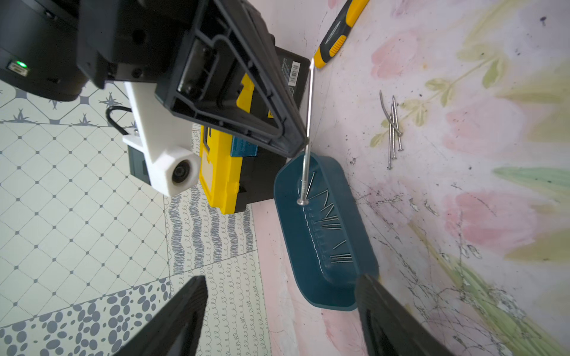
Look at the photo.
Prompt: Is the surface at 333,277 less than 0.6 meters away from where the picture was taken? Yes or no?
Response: yes

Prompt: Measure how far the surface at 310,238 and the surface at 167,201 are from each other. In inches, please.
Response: 17.3 inches

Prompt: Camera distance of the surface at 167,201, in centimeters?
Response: 59.7 centimeters

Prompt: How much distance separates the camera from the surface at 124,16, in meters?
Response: 0.079 meters

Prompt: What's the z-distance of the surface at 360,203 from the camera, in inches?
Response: 13.5 inches

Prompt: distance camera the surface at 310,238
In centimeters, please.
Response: 43.6 centimeters

